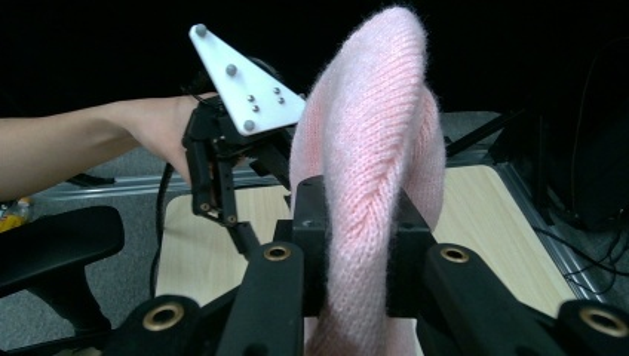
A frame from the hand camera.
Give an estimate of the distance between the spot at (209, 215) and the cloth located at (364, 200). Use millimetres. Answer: 193 mm
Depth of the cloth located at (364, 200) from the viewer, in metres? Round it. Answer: 0.08 m
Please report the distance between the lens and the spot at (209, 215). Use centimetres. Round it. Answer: 25 cm
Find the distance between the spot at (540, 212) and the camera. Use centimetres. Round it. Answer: 140 cm
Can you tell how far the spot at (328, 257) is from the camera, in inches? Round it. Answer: 3 in
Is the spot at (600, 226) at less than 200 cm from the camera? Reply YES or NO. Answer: YES
